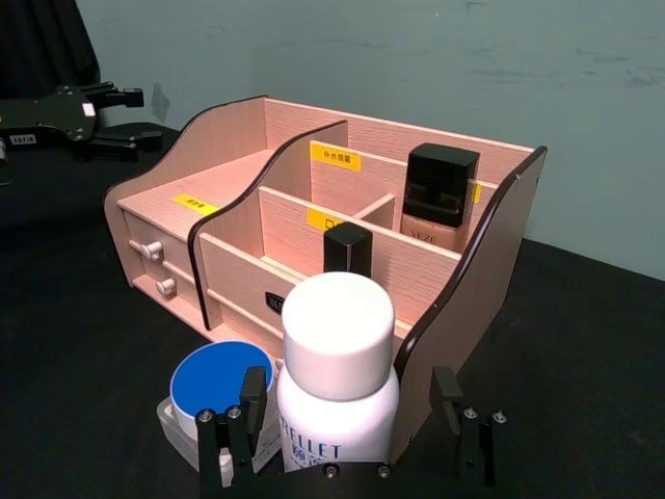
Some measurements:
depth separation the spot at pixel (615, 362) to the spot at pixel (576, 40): 66 mm
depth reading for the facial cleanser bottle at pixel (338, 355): 115 mm
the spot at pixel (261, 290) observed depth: 252 mm
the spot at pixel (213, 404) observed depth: 202 mm
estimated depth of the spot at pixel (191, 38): 675 mm
